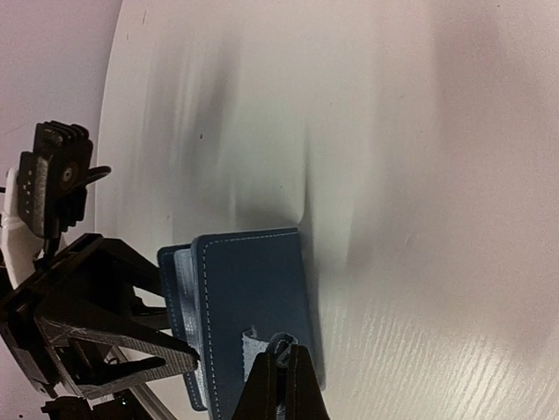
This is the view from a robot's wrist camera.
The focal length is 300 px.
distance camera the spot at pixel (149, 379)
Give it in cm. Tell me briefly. It's roughly 13.4 centimeters from the lens.
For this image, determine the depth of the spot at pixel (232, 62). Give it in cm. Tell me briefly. It's 20.3 centimeters away.
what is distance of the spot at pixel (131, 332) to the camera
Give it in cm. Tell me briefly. Approximately 12.4 centimeters.
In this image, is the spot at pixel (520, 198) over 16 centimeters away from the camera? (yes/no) no
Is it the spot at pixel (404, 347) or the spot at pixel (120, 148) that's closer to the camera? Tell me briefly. It looks like the spot at pixel (404, 347) is nearer.
